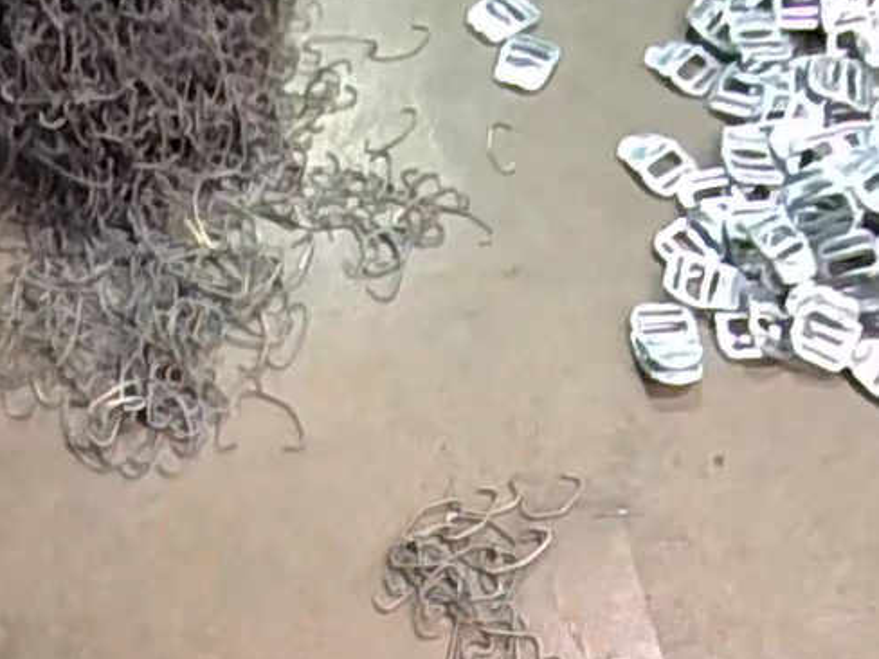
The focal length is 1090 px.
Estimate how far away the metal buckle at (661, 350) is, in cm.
50.1
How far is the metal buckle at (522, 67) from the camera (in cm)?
57.7
